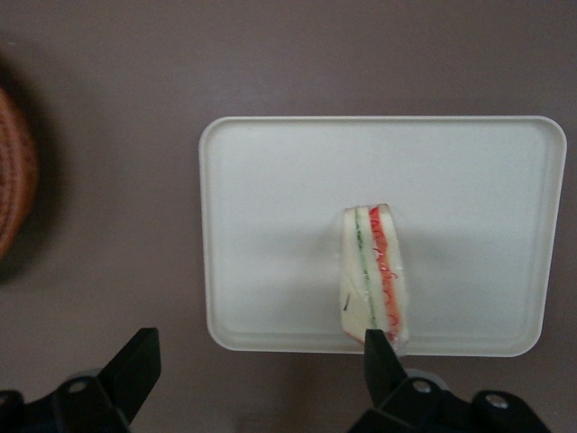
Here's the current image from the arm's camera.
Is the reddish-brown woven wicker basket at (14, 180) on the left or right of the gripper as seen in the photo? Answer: left
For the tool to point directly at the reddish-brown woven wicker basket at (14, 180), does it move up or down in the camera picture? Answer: up
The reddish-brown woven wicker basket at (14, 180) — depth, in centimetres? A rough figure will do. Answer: 34 cm
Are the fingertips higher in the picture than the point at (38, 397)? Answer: yes
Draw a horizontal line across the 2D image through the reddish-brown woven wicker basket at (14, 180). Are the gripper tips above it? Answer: no
